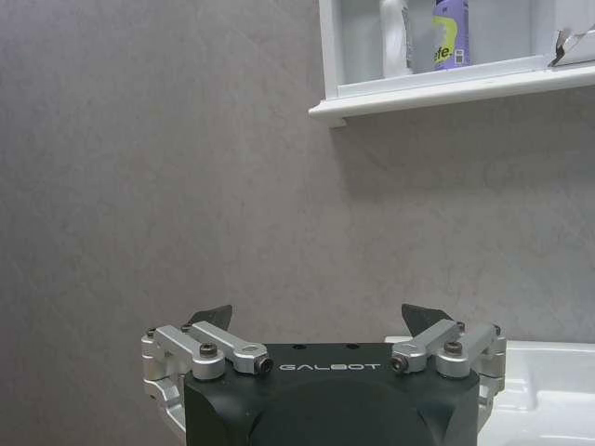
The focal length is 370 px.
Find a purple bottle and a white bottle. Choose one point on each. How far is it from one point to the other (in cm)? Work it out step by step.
Purple bottle: at (451, 13), depth ≈ 47.3 cm
White bottle: at (397, 48), depth ≈ 50.0 cm
Offset across the image ≈ 7.1 cm
Depth offset = 50.0 - 47.3 = 2.7 cm
Straight-line distance = sqrt(offset across the image^2 + depth offset^2) = sqrt(7.1^2 + 2.7^2) = 7.6 cm
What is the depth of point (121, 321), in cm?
82.2
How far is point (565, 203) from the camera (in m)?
0.53
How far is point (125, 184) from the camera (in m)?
0.76
